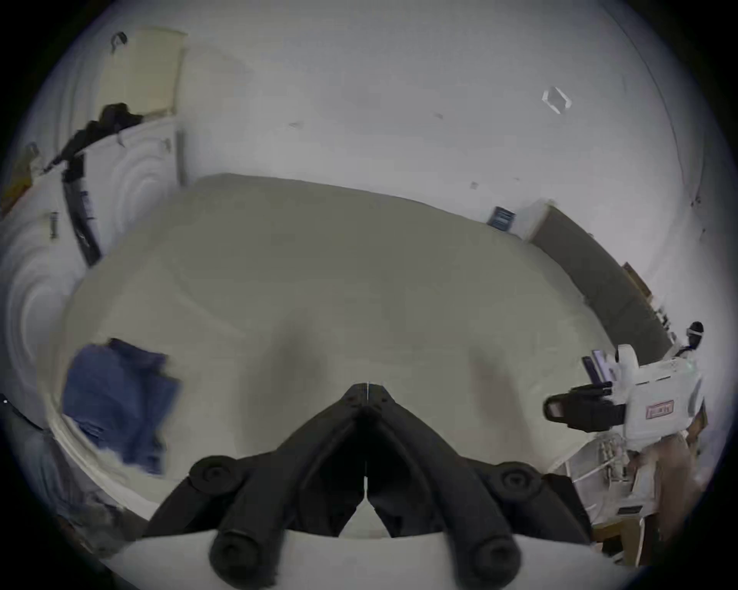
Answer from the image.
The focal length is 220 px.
<question>Does pixel 406,314 or pixel 265,401 sit farther from the camera?
[1] pixel 406,314 [2] pixel 265,401</question>
<answer>1</answer>
<question>Estimate the distance from the camera to pixel 340,338.
[1] 3.8 inches [2] 9.1 inches [3] 14.2 inches [4] 5.9 inches</question>
<answer>3</answer>
<question>Check if pixel 536,271 is closer to camera than pixel 321,287.
[1] Yes [2] No</question>
<answer>2</answer>
<question>which of pixel 261,310 and pixel 416,191 does the camera see from farther away
[1] pixel 261,310 [2] pixel 416,191</question>
<answer>2</answer>
